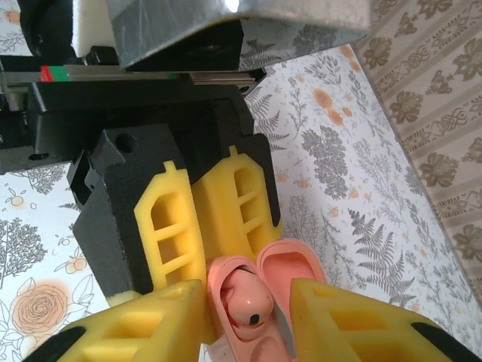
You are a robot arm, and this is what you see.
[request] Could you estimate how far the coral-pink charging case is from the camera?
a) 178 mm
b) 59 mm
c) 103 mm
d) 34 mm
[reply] c)
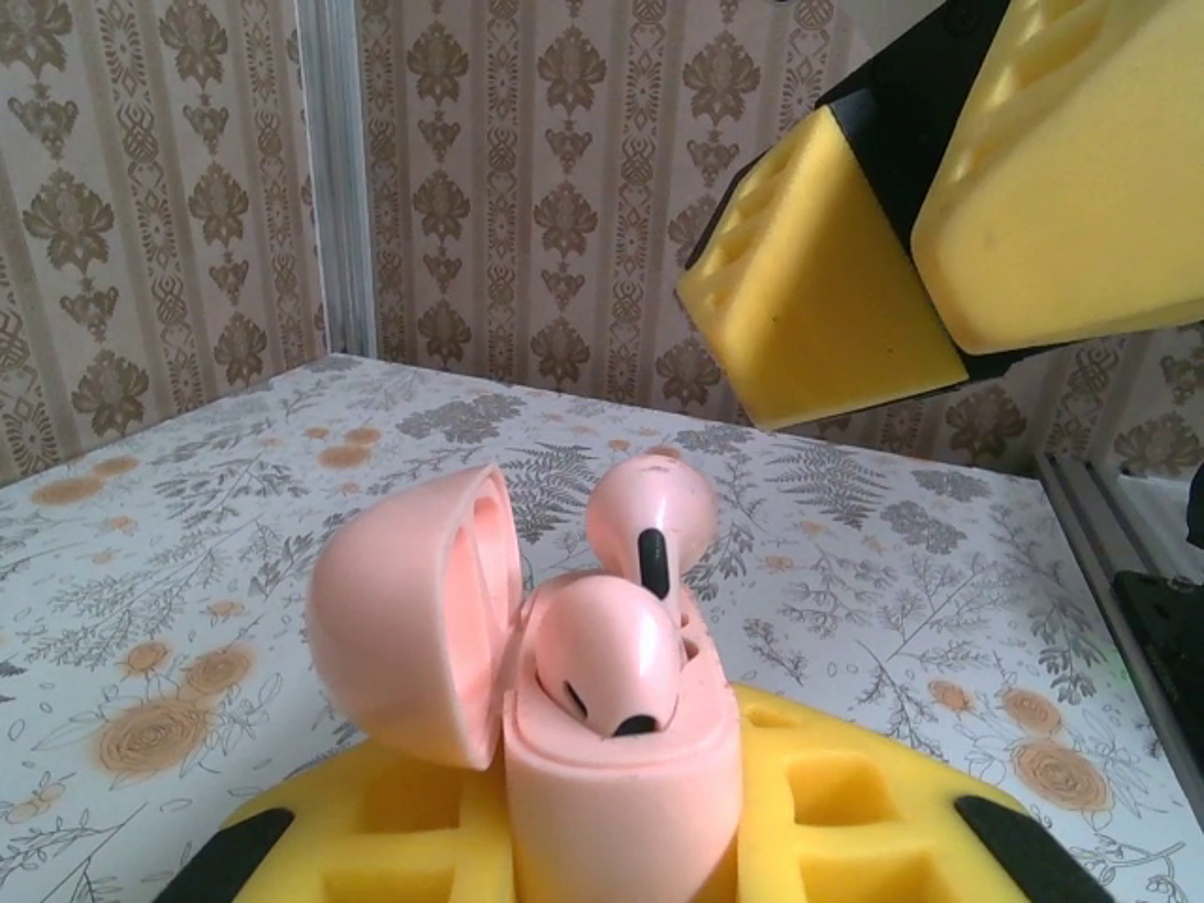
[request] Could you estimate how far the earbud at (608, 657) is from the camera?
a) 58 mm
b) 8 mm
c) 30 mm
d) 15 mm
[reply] a)
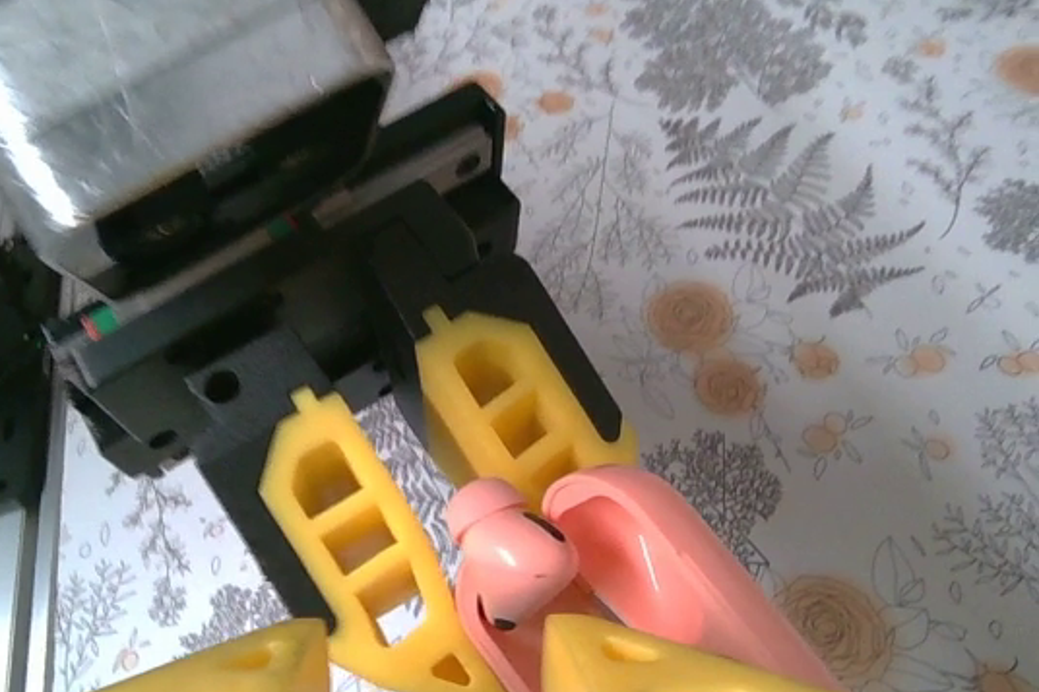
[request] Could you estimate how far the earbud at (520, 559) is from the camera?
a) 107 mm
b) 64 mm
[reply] a)
